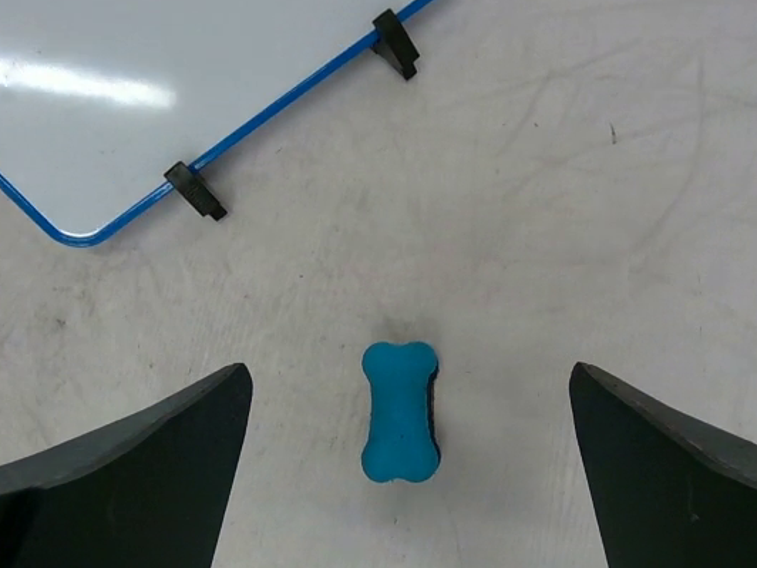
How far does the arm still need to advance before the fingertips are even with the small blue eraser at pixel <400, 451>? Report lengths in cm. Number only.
4.5
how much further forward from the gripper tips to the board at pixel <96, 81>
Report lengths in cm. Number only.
20.5
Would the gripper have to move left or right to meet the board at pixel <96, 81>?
left
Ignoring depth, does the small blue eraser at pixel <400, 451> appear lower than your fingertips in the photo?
yes
